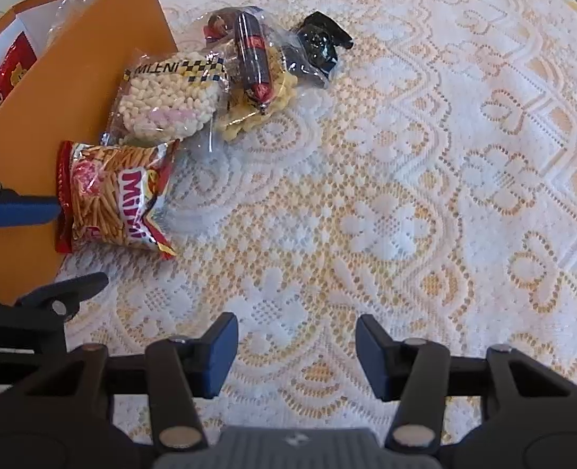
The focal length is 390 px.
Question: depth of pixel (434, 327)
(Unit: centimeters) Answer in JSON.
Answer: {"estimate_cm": 20.8}

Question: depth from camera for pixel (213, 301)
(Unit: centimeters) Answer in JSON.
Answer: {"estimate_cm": 23.6}

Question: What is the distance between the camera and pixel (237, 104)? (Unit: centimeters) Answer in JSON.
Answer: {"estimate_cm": 28.1}

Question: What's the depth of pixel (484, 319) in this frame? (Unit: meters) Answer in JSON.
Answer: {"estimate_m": 0.204}

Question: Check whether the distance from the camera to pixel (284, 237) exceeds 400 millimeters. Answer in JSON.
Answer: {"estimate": false}

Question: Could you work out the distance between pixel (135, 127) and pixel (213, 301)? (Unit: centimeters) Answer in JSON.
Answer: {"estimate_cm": 13.5}

